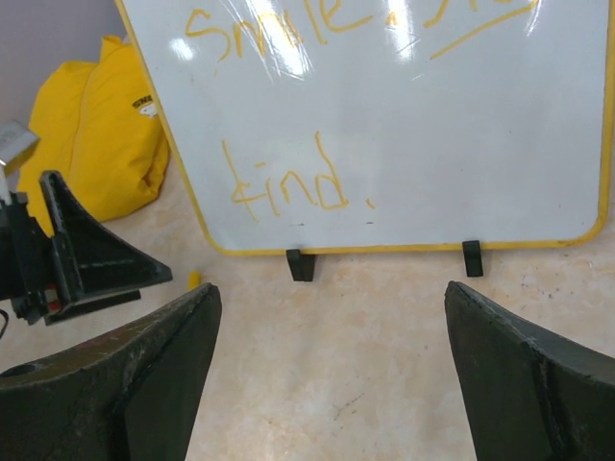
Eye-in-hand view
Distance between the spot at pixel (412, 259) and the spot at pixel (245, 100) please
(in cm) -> ~19.7 cm
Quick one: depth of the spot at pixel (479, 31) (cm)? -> ~25.3 cm
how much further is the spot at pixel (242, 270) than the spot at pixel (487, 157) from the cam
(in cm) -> ~15.9 cm
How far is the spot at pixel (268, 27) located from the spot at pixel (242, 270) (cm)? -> ~23.9 cm
